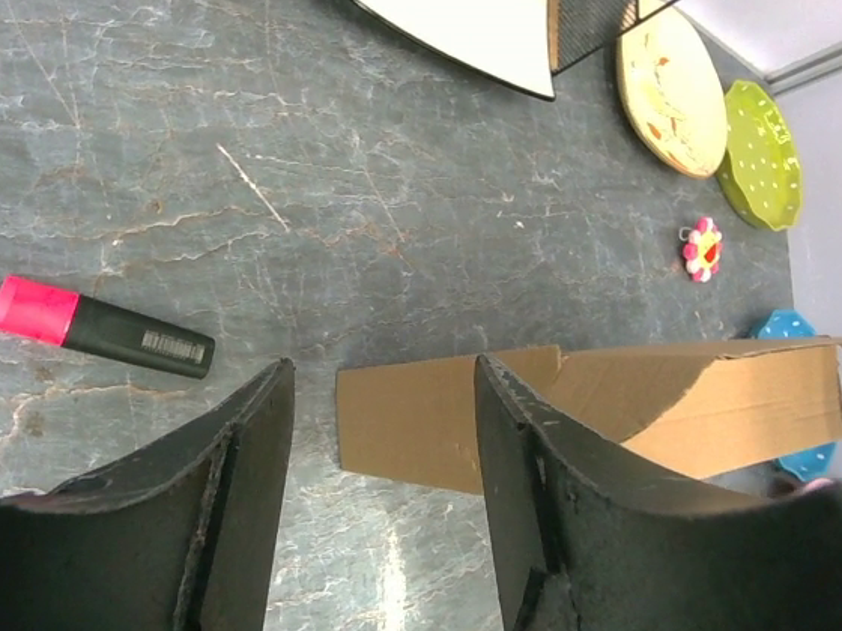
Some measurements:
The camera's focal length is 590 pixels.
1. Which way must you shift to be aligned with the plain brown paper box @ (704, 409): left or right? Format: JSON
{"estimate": "right"}
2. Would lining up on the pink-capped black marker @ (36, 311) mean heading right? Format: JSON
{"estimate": false}
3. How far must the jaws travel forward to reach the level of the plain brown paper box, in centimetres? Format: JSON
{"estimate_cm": 5.3}
